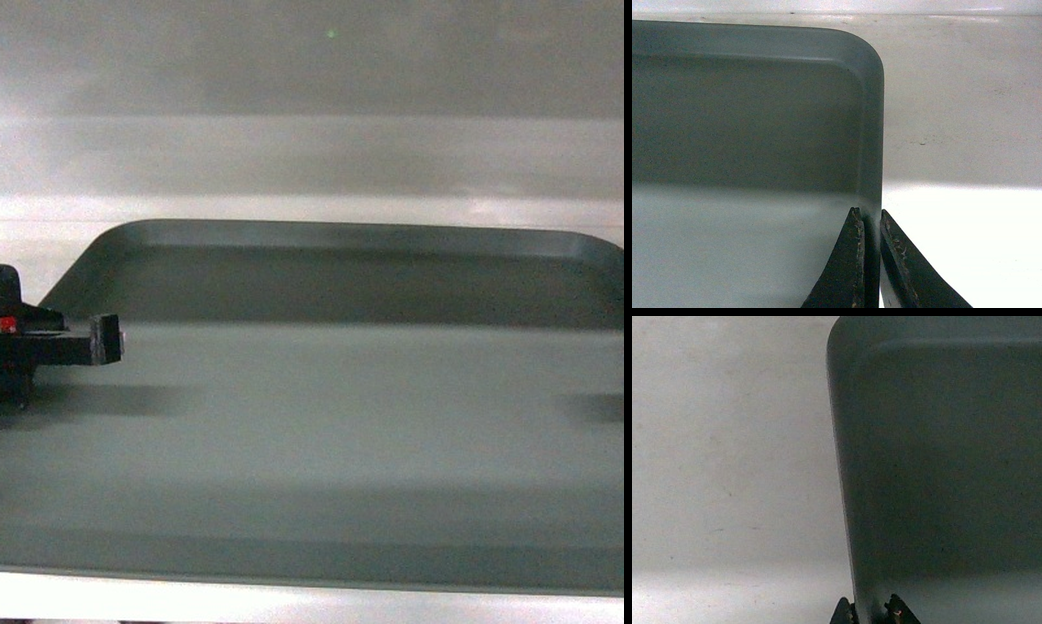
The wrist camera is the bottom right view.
the surface at (786, 547) vs the shelf seen at (632, 459) farther = shelf seen at (632, 459)
depth order the tray seen at (994, 459) vs the surface at (747, 322) - farther = surface at (747, 322)
Euclidean distance the shelf seen at (632, 459) to the tray seen at (994, 459) (m) = 0.166
distance between the surface at (986, 371) and the surface at (786, 547) (m) = 0.095
the surface at (747, 322) distance from the surface at (1021, 602) (m) = 0.239
depth order the surface at (718, 375) vs the surface at (1021, 602) - farther = surface at (718, 375)
